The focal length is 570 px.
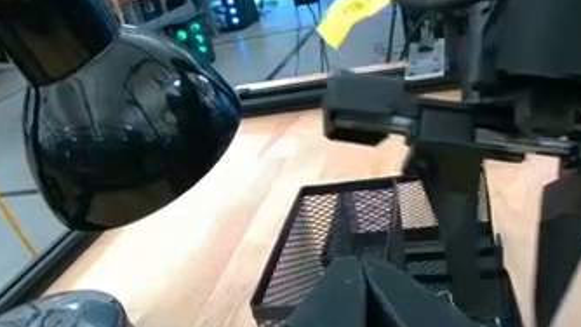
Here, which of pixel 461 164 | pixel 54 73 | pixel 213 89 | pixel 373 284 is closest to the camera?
pixel 373 284

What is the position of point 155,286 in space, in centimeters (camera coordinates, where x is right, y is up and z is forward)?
(-10.6, -9.7, 44.4)

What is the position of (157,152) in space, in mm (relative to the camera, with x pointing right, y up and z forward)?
(-69, 6, 296)

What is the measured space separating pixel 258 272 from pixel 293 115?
35.3cm

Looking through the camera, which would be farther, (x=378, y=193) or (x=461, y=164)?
(x=378, y=193)

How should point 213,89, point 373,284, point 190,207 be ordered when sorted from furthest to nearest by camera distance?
point 190,207 > point 213,89 > point 373,284

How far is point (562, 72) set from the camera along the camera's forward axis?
19.6 cm

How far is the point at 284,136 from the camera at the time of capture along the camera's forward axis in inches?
27.02

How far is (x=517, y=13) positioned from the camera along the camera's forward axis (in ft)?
0.67

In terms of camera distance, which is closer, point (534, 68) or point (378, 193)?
point (534, 68)

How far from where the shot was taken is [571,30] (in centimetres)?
19.3

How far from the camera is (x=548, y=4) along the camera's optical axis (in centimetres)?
19.4

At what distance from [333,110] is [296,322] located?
0.17 meters

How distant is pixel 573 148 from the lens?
0.24 meters

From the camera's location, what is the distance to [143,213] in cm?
30.2

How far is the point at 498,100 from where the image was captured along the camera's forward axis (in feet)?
0.80

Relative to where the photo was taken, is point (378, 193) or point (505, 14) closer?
point (505, 14)

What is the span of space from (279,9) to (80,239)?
186.71 inches

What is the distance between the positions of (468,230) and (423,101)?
61mm

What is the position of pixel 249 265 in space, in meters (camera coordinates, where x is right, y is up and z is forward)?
(-0.032, -0.080, 0.442)

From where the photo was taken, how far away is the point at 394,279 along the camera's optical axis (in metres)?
0.09

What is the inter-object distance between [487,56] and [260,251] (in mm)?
270

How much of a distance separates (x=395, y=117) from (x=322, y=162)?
1.124ft
